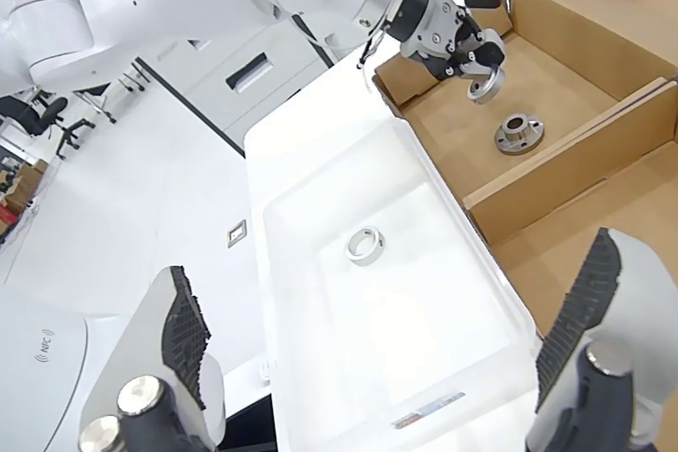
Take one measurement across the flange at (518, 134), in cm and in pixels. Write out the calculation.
Actual size: about 5.7 cm
Edges: (501, 152), (536, 117)
Apparent size = sqrt((536 - 501)^2 + (152 - 117)^2) = 49 px
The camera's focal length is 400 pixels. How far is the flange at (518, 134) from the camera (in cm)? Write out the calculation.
Distance from the camera = focal length * actual size / apparent size = 400 * 5.7 / 49 = 46.5 cm
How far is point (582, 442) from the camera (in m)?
0.064
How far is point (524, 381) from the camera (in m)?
0.318
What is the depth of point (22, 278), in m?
3.089
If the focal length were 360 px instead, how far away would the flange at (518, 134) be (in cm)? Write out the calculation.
Distance from the camera = focal length * actual size / apparent size = 360 * 5.7 / 49 = 41.9 cm
